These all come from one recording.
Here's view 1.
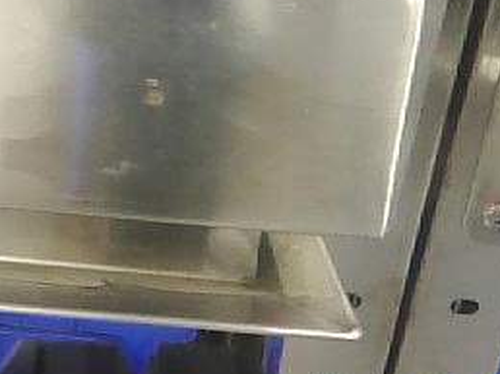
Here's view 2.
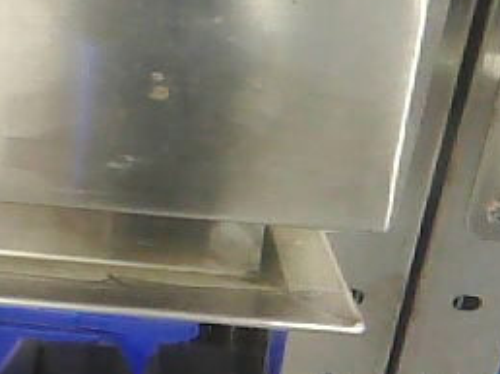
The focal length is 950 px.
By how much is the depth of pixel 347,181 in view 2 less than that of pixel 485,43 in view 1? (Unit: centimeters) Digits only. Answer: 13.4
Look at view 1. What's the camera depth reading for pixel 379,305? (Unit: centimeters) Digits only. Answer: 44.8
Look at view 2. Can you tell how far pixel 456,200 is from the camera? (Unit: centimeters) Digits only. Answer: 43.6
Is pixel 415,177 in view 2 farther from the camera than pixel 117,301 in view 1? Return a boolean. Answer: True
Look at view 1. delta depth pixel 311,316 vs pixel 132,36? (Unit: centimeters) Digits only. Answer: 3.9
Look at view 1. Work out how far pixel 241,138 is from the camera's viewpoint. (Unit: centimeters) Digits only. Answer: 25.9
